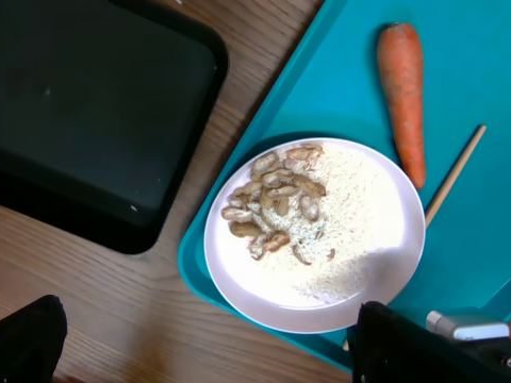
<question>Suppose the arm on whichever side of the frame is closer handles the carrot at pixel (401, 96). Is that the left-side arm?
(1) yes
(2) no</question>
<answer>(2)</answer>
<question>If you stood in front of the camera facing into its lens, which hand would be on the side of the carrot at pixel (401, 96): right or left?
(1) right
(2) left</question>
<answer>(2)</answer>
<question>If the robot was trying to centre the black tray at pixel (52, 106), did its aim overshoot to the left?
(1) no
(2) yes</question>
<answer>(1)</answer>
